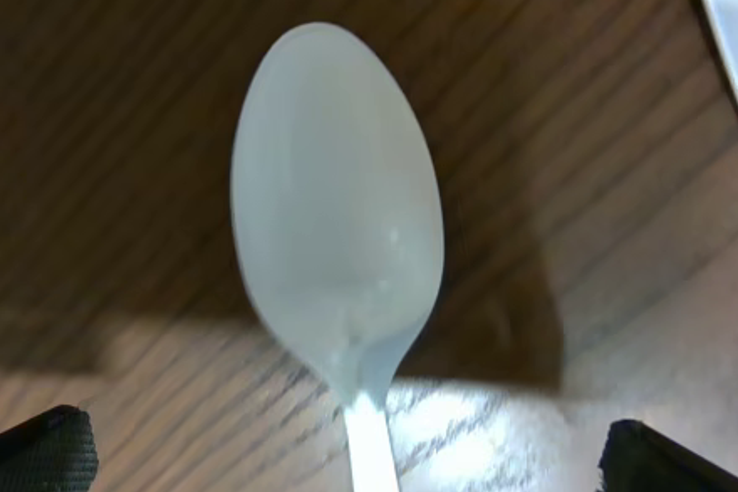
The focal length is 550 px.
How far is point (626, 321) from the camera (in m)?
0.103
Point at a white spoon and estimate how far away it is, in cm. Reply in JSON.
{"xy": [336, 187], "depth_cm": 9.8}
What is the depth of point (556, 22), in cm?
9.0
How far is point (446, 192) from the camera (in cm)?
9.8
